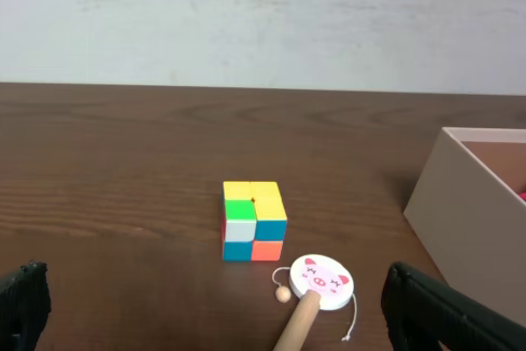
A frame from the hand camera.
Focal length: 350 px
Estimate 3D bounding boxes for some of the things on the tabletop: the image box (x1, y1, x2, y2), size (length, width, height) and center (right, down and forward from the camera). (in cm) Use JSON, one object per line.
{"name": "colorful puzzle cube", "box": [223, 182, 287, 261], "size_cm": [5.0, 4.4, 5.1], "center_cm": [-1.2, 4.3, 31.2]}

